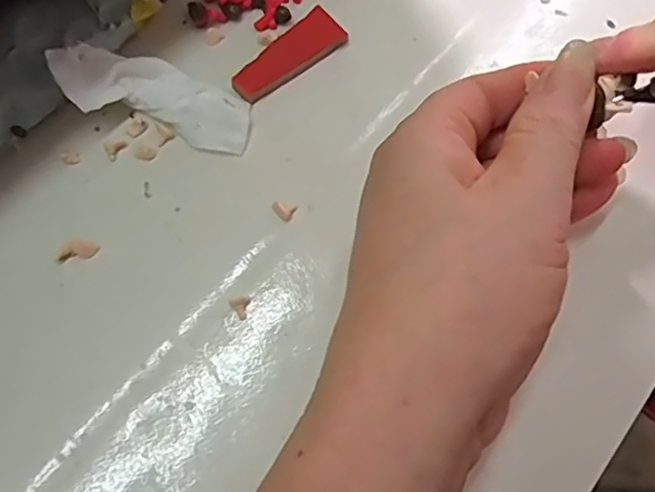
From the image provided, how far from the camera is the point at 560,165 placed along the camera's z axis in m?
0.166

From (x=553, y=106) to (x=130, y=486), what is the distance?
17.0cm

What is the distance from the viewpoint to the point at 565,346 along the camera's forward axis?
210 millimetres

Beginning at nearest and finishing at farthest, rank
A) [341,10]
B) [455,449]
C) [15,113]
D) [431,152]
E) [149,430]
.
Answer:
[455,449]
[431,152]
[149,430]
[15,113]
[341,10]

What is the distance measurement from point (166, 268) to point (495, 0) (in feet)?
0.584

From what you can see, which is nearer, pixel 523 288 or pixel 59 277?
pixel 523 288

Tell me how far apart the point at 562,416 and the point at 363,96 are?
0.447ft

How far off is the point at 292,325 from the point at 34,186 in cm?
10.5

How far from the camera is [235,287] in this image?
8.37 inches

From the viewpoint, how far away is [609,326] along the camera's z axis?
0.704ft

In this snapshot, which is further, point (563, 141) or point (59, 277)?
point (59, 277)

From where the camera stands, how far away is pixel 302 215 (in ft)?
0.738

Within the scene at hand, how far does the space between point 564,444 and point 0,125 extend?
219mm

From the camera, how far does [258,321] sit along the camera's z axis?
0.209 metres

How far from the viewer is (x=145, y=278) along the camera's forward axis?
0.213 metres

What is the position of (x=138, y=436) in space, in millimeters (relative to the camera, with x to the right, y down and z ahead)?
(-59, 60, 193)

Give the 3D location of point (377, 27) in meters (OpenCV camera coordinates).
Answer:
(0.021, -0.090, 0.254)

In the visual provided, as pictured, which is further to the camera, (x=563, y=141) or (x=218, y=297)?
(x=218, y=297)

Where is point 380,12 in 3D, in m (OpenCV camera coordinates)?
(0.022, -0.098, 0.258)

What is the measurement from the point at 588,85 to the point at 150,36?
16.3cm

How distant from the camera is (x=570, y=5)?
0.867ft

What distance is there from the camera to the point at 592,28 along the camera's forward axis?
0.263 m

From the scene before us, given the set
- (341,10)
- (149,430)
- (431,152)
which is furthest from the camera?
(341,10)
